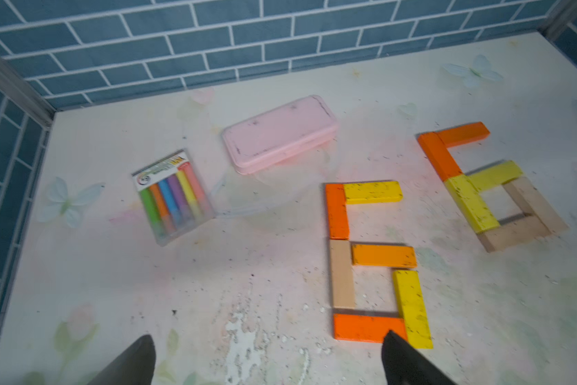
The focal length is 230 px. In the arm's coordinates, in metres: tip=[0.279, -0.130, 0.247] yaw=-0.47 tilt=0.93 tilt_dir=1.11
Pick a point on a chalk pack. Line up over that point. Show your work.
Chalk pack: at (173, 200)
Spot straight below the gripper: (269, 331)
Offset right in the picture ~ -0.157 m
Offset up in the picture ~ 0.178 m
Picture right, in the arm's axes = (cos(yaw), sin(yaw)) = (cos(-0.47), sin(-0.47)) = (0.892, -0.453)
Picture up, in the arm's axes = (-sin(yaw), cos(yaw)) = (0.453, 0.892)
Move = offset right * picture right + offset up * picture up = -0.157 * (0.892, -0.453) + 0.178 * (0.453, 0.892) = (-0.059, 0.230) m
New position = tip + move = (0.279, -0.130) + (-0.059, 0.230) = (0.220, 0.100) m
Length of the move = sqrt((-0.059)**2 + 0.230**2) = 0.237 m
Lined up already (within 0.02 m)? 0.237 >= 0.02, so no
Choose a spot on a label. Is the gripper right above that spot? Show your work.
Label: at (159, 169)
Spot straight below the gripper: (269, 331)
Offset right in the picture ~ -0.193 m
Offset up in the picture ~ 0.237 m
Picture right, in the arm's axes = (cos(yaw), sin(yaw)) = (cos(-0.47), sin(-0.47)) = (0.892, -0.453)
Picture up, in the arm's axes = (-sin(yaw), cos(yaw)) = (0.453, 0.892)
Move = offset right * picture right + offset up * picture up = -0.193 * (0.892, -0.453) + 0.237 * (0.453, 0.892) = (-0.065, 0.299) m
New position = tip + move = (0.279, -0.130) + (-0.065, 0.299) = (0.214, 0.169) m
Length of the move = sqrt((-0.065)**2 + 0.299**2) = 0.306 m
Lined up (within 0.02 m)? 0.306 >= 0.02, so no
